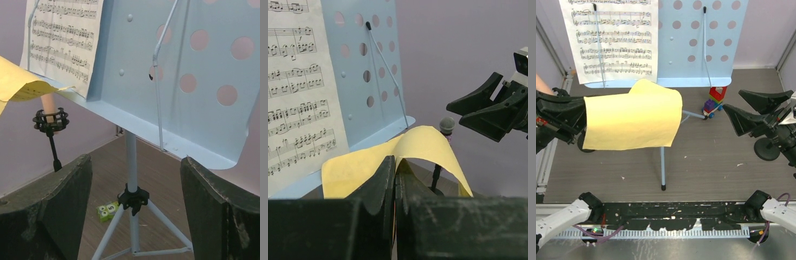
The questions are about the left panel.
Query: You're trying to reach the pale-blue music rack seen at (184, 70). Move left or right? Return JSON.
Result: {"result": "right"}
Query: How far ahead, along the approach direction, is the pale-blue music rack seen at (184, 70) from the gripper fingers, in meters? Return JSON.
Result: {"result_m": 0.121}
